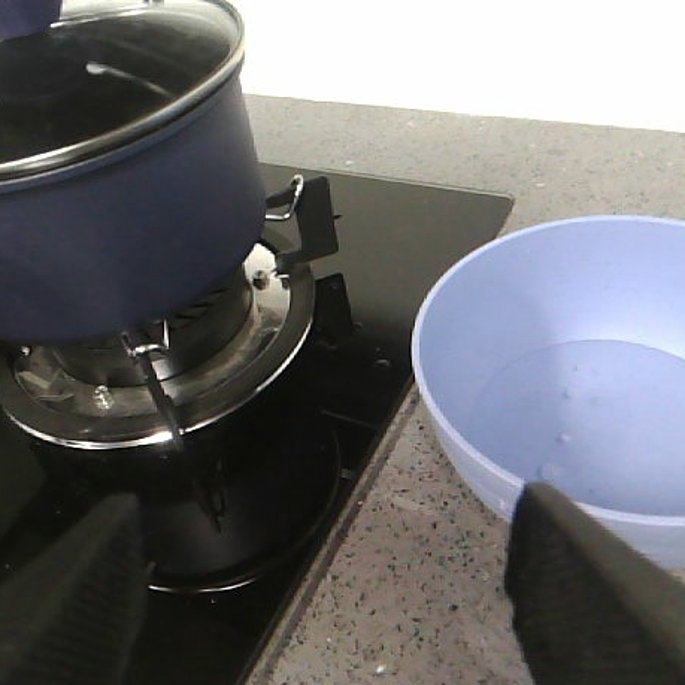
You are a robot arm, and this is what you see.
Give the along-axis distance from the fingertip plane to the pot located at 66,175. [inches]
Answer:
roughly 6.2 in
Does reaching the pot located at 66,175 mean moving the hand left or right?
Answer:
left
